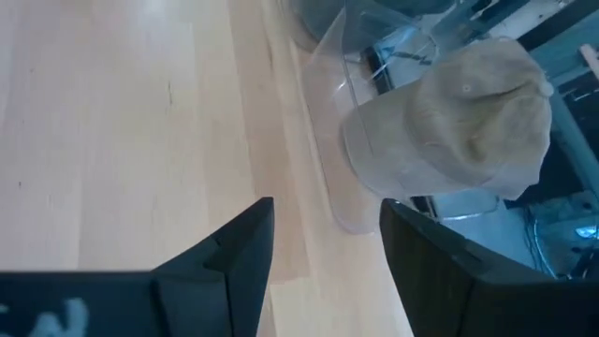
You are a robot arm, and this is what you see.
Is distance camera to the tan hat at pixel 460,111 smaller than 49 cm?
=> Yes
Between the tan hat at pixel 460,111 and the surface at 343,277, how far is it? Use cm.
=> That's roughly 22 cm.
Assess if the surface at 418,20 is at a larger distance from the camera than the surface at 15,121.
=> Yes
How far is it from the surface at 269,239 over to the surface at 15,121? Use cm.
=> Around 24 cm.
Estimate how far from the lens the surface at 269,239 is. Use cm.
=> 9 cm from the camera.
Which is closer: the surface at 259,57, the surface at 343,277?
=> The surface at 343,277 is closer.
